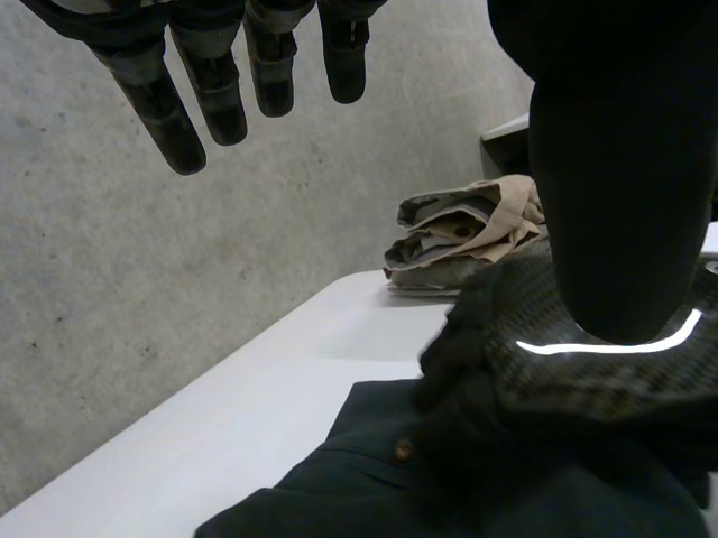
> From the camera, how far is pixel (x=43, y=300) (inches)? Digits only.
20.8
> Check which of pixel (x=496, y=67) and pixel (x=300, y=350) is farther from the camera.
pixel (x=496, y=67)
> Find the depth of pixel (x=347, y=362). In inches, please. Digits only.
21.0
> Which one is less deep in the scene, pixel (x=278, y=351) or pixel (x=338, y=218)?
pixel (x=278, y=351)
